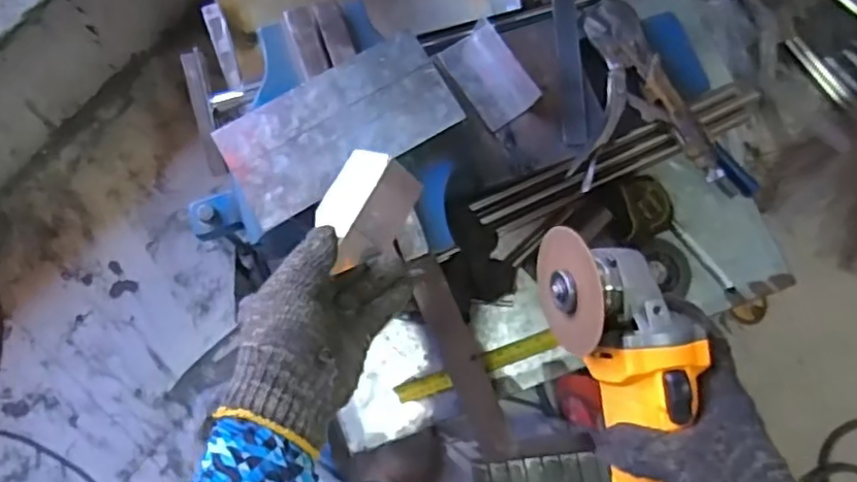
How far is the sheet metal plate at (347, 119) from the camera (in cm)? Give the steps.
Edges: (233, 183), (435, 69)
True size ≈ 20.7 cm
Size in the image = √((435 − 233)² + (183 − 69)²) = 232 px
Focal length ≈ 640 px
Depth = focal length × true size ÷ size in the image = 640 × 20.7 ÷ 232 = 57.1 cm
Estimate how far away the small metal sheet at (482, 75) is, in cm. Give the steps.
Edges: (461, 39), (520, 116)
True size ≈ 9.9 cm
Size in the image = √((520 − 461)² + (116 − 39)²) = 97 px
Depth = focal length × true size ÷ size in the image = 640 × 9.9 ÷ 97 = 65.3 cm
